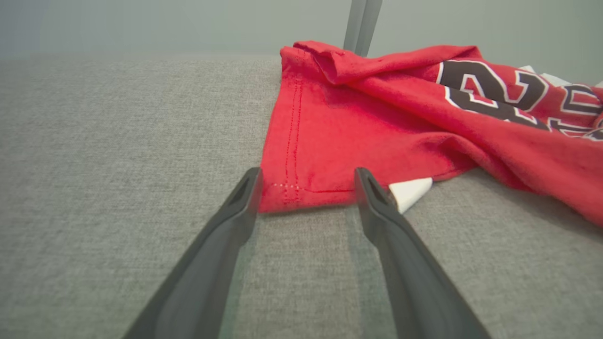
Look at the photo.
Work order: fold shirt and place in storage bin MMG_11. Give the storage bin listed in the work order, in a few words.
Bin MMG_11

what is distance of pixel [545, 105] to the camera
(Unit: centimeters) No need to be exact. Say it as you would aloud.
Sixteen centimetres

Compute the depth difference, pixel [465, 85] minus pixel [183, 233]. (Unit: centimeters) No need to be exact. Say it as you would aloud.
Seven centimetres

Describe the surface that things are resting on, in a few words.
A grey, fabric-like surface

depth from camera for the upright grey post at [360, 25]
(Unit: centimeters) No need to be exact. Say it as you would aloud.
Fifty-one centimetres

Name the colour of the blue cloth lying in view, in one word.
Red

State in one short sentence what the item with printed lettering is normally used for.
It is normally worn as clothing.

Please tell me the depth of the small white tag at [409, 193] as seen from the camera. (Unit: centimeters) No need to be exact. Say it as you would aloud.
Ten centimetres

